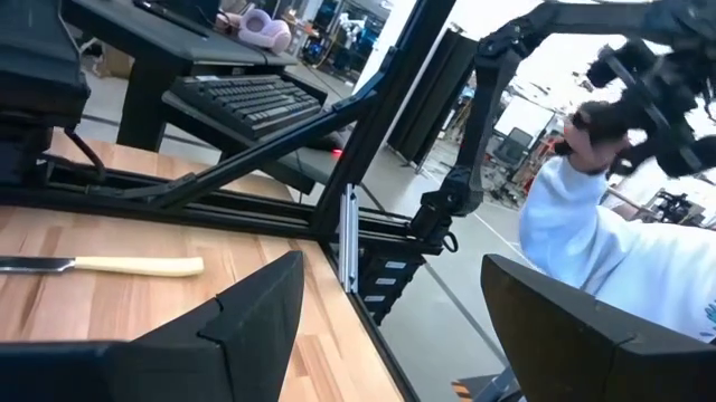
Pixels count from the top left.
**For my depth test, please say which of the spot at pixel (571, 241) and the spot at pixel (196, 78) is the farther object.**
The spot at pixel (196, 78).

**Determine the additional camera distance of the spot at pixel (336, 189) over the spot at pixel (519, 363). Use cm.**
~43.8 cm.

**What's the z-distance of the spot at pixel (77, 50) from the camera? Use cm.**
~32.1 cm.

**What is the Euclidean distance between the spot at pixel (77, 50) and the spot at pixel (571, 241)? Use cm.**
~59.5 cm.

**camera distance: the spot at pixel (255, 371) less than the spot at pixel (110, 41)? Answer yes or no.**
Yes.

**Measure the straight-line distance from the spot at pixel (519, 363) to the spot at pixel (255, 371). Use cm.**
~6.1 cm.

